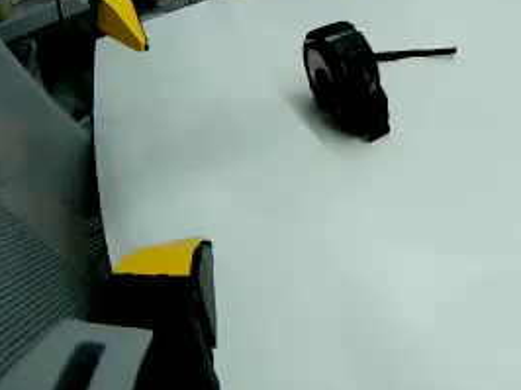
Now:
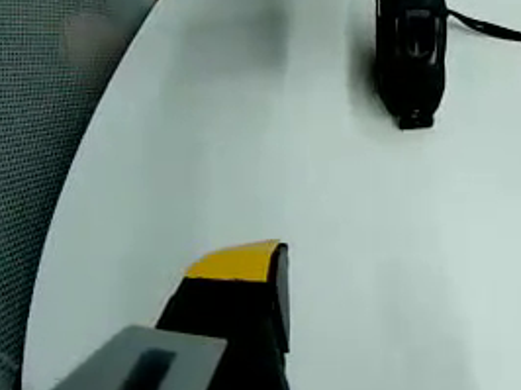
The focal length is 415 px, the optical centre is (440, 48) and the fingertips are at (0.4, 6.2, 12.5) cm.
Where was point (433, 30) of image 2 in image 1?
[369, 59]
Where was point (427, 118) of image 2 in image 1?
[386, 126]
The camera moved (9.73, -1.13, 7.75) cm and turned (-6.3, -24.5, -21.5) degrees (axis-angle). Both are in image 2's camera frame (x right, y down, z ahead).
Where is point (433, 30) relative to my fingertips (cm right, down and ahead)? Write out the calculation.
Match in image 1: (369, 59)
Lens distortion: small
Corrected for the turn = (369, 59) rotated by (6.3, 24.5, 21.5) degrees = (555, 20)
Parallax in x = 555 - 433 = 122 px
Pixels from centre = 555 - 440 = 115 px
Depth = (focal length * move right - pixels from centre * move ahead) / parallax = (415 * 9.73 - 115 * 7.75) / 122 = (4037.95 - 891.25) / 122 = 3146.7 / 122 = 25.8 cm
Right of the camera = (x - centre x) * depth / focal length = (433 - 440) * 25.8 / 415 = -0.4 cm
Down from the camera = (y - centre y) * depth / focal length = (30 - 48) * 25.8 / 415 = -1.1 cm
From the fingertips = (right, down, depth) - fingertips = (-0.4, -1.1, 25.8) - (0.4, 6.2, 12.5) = (-0.8, -7.3, 13.3) cm
If I closed now, would that point be between the fingertips? no
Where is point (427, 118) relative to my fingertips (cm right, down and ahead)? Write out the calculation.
Match in image 1: (386, 126)
Lens distortion: small
Corrected for the turn = (386, 126) rotated by (6.3, 24.5, 21.5) degrees = (546, 90)
Parallax in x = 546 - 427 = 119 px
Pixels from centre = 546 - 440 = 106 px
Depth = (focal length * move right - pixels from centre * move ahead) / parallax = (415 * 9.73 - 106 * 7.75) / 119 = (4037.95 - 821.5) / 119 = 3216.45 / 119 = 27.0 cm
Right of the camera = (x - centre x) * depth / focal length = (427 - 440) * 27.0 / 415 = -0.8 cm
Down from the camera = (y - centre y) * depth / focal length = (118 - 48) * 27.0 / 415 = 4.6 cm
From the fingertips = (right, down, depth) - fingertips = (-0.8, 4.6, 27.0) - (0.4, 6.2, 12.5) = (-1.2, -1.6, 14.5) cm
If I closed now, would that point be between the fingertips? no
